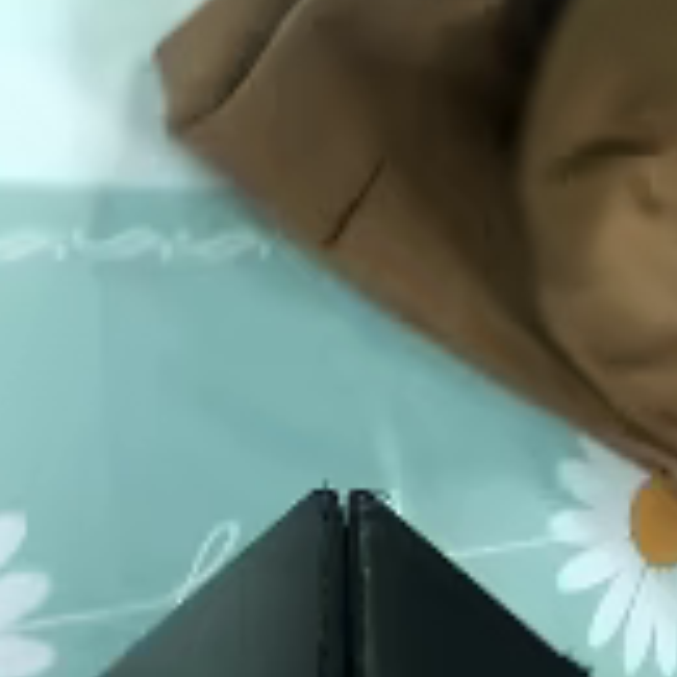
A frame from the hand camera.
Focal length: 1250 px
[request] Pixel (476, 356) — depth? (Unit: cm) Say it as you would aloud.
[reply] Forty-five centimetres
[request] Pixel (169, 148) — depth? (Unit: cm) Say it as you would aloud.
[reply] Forty centimetres
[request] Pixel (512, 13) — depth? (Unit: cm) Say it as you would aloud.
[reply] Forty-two centimetres
